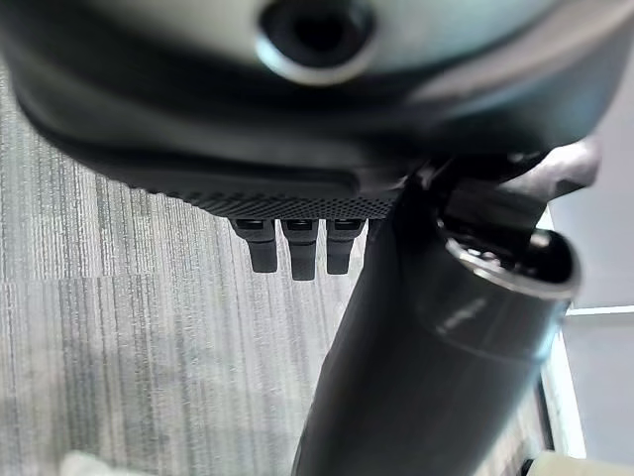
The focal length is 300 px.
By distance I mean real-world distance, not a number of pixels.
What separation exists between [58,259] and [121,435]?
0.259 metres

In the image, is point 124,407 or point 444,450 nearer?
point 444,450

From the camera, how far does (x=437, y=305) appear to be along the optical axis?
60mm

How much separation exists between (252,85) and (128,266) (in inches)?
19.97

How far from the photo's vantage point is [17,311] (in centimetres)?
36.8

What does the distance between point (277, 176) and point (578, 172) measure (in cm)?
6.2

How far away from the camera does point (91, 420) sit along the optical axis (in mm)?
402

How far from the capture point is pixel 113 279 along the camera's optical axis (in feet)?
1.454

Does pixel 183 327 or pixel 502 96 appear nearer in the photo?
pixel 502 96

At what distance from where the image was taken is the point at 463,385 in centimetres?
6.3

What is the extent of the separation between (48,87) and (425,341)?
81 millimetres

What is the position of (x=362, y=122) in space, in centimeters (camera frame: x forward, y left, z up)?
(5.2, -0.5, 2.2)

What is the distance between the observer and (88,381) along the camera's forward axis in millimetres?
406

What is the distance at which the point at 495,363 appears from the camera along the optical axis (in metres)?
0.060

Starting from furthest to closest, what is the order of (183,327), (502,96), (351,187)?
(183,327)
(351,187)
(502,96)

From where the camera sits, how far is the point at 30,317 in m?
0.375

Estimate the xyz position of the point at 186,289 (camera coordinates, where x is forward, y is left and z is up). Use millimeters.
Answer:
(504, 242, -65)

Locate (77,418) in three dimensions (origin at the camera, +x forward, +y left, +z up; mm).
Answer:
(392, 333, -222)

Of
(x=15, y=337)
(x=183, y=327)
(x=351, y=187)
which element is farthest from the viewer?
(x=183, y=327)

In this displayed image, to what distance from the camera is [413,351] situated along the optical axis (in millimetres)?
65

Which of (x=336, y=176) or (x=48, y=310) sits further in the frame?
(x=48, y=310)

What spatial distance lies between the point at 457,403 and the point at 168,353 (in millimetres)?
516
